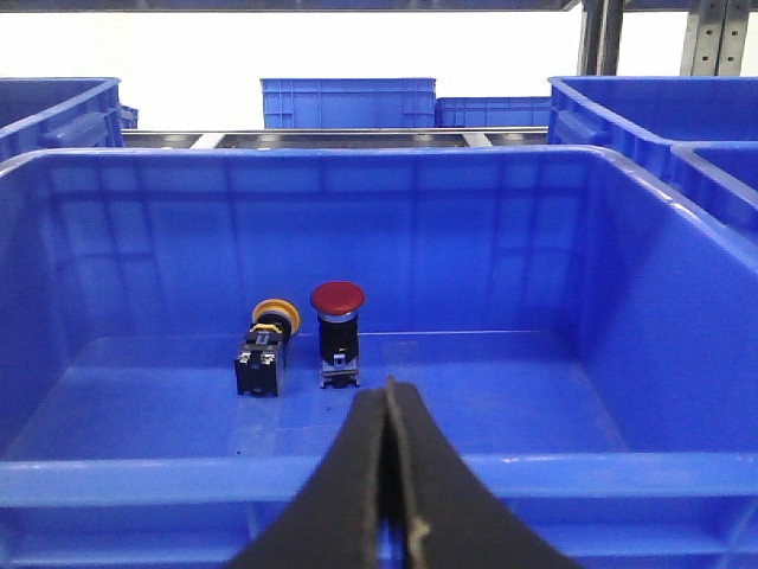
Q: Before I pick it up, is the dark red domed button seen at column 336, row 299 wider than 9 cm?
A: No.
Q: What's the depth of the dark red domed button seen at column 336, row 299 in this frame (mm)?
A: 390 mm.
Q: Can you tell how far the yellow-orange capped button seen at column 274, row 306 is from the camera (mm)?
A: 451 mm.
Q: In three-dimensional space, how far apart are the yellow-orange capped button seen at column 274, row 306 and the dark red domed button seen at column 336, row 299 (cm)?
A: 8.2 cm.
